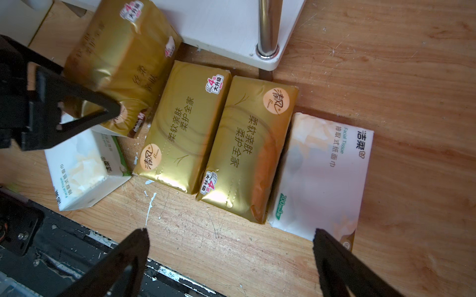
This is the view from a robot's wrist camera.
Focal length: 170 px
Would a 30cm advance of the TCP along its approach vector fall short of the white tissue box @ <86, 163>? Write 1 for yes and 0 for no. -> 0
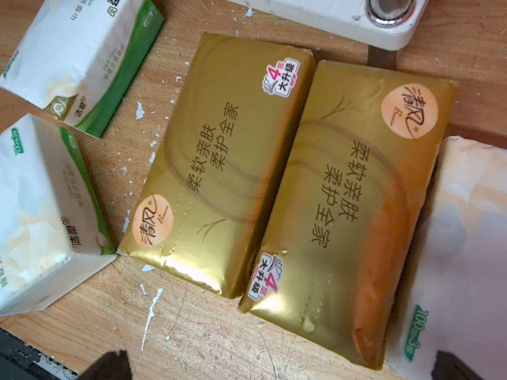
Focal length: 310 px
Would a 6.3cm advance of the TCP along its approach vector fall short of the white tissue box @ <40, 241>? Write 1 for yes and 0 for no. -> 1
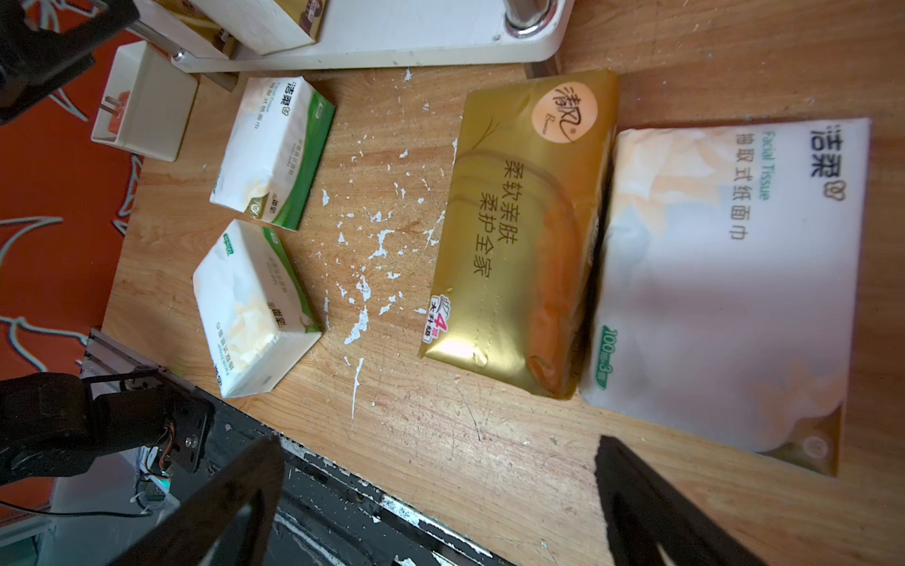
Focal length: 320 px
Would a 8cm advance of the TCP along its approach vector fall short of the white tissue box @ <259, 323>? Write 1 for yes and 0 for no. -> 1
